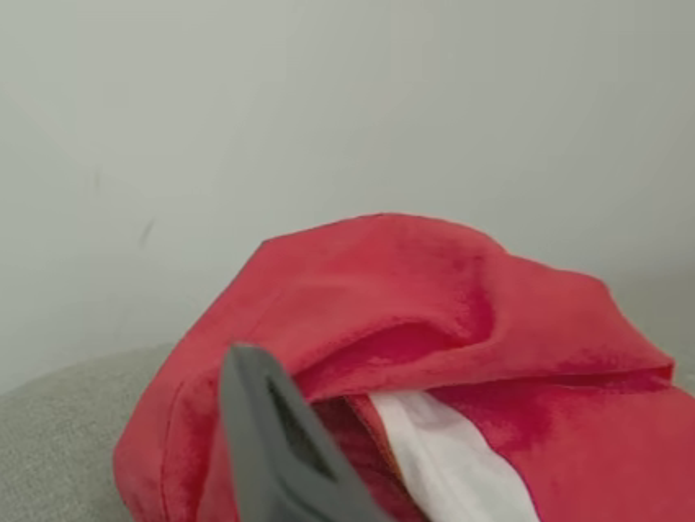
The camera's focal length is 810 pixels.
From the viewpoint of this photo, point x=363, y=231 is 268 mm away.
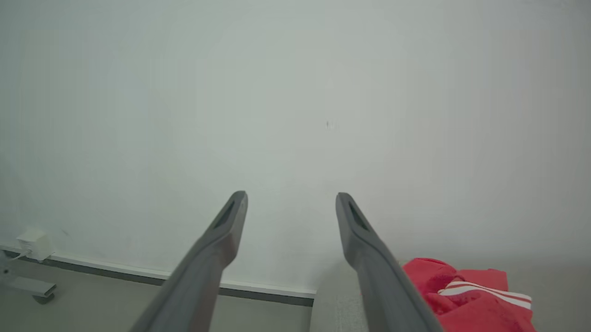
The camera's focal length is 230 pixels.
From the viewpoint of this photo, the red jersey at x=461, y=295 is 261 mm away.
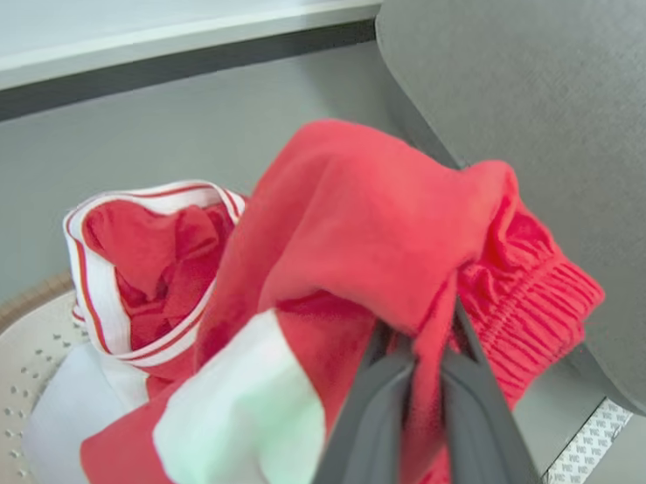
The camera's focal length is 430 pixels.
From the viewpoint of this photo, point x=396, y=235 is 92 mm away.
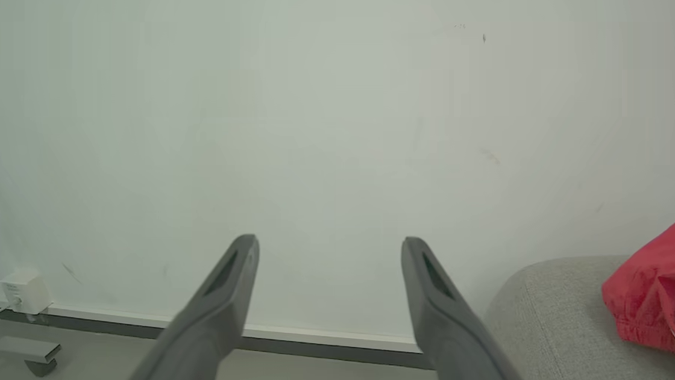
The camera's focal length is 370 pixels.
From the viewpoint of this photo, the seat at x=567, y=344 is 317 mm away.
